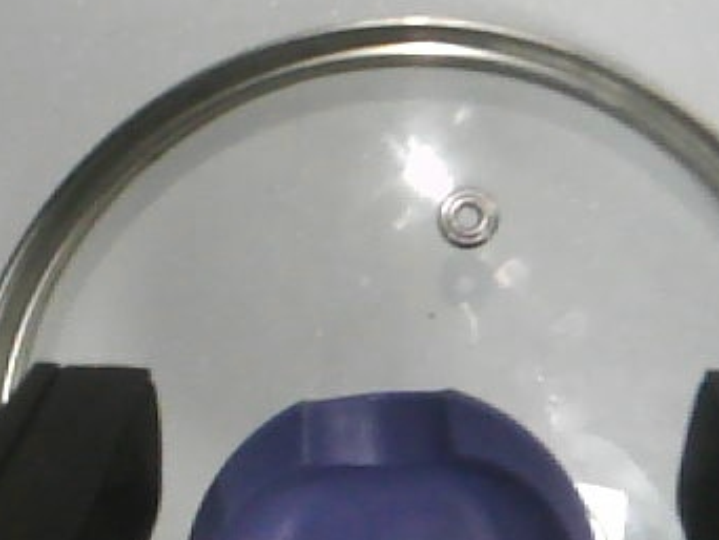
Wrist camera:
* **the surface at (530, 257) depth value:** 195 mm
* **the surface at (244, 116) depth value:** 196 mm
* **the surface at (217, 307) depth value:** 202 mm
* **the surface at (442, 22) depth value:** 188 mm
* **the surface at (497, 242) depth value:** 196 mm
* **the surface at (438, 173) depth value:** 194 mm
